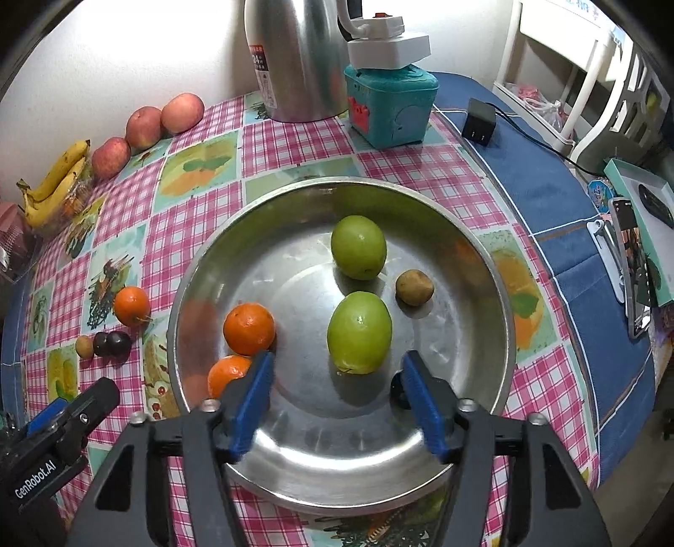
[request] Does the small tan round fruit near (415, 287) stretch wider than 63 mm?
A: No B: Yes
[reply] A
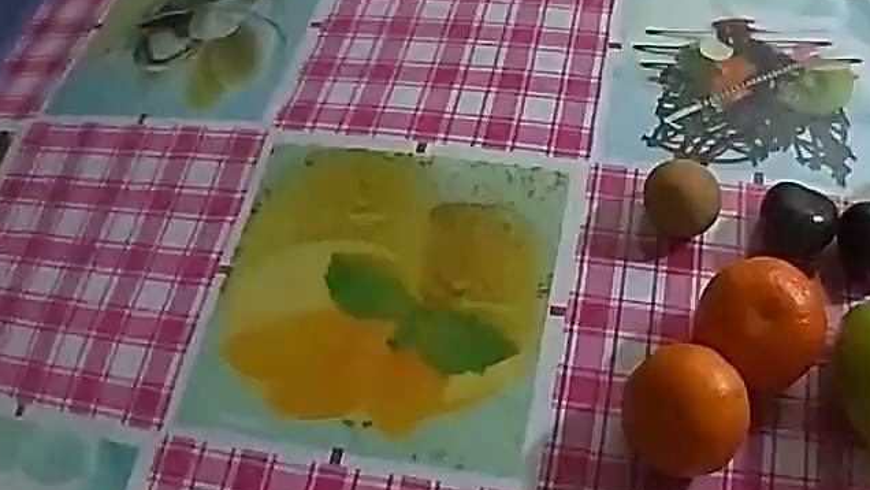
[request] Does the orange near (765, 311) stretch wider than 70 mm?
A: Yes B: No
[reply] B
